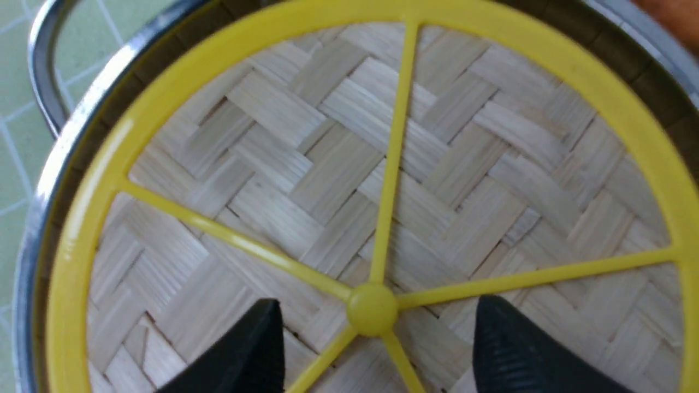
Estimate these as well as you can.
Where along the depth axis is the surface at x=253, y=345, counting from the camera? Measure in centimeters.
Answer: 9.3
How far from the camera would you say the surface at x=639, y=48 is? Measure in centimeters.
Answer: 16.7
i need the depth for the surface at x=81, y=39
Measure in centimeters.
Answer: 28.2
